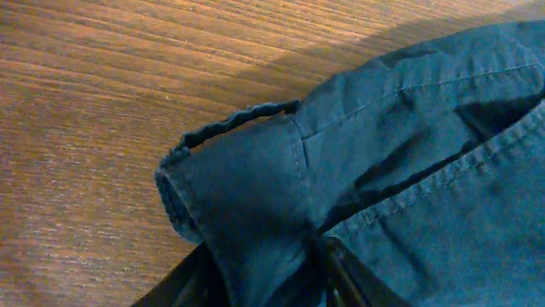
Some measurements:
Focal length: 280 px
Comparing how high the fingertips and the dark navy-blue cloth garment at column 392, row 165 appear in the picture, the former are lower.
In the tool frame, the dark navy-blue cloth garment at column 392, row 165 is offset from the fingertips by 4.7 cm to the right, 2.1 cm up and 2.3 cm forward.
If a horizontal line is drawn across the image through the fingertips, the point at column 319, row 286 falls below it.
